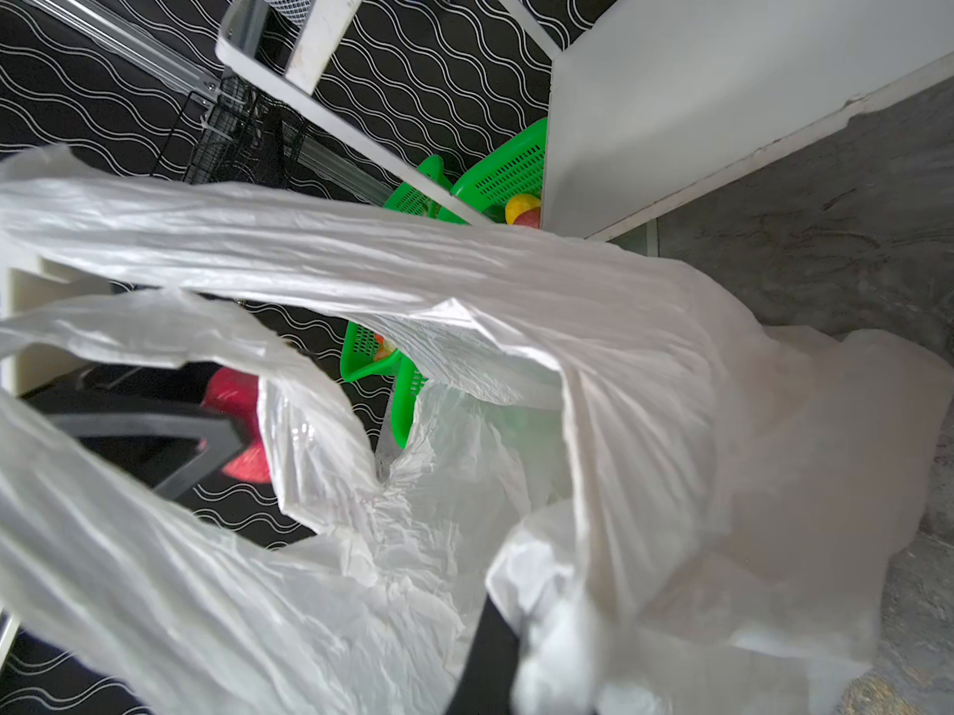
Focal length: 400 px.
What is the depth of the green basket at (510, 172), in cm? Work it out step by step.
Real size ≈ 6.6 cm
Opposite edges: (495, 150), (525, 192)
Apparent size = √((525 - 495)² + (192 - 150)²) = 52 px
Distance = focal length × real size / apparent size = 400 × 6.6 / 52 = 50.8 cm
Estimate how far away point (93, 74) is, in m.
0.587
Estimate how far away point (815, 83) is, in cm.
17.7
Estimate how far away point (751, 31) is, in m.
0.210
